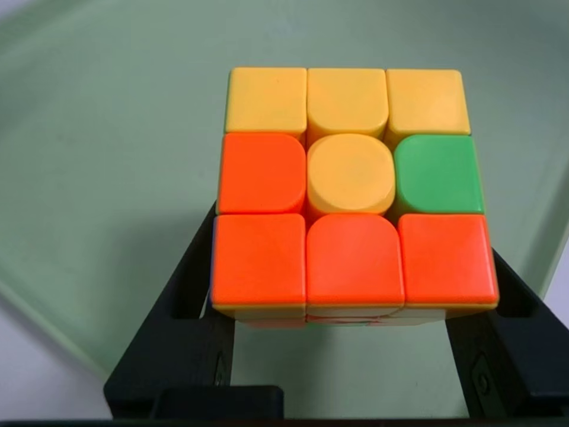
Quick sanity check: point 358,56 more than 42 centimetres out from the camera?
No

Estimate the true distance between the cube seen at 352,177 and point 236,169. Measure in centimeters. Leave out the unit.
2.6

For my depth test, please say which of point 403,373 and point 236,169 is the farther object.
point 403,373

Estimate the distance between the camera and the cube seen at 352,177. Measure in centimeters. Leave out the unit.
8.4

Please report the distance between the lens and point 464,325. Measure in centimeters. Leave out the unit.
9.2

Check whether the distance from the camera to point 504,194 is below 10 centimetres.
No

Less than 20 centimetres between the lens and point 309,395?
Yes

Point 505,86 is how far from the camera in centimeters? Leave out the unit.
21.7

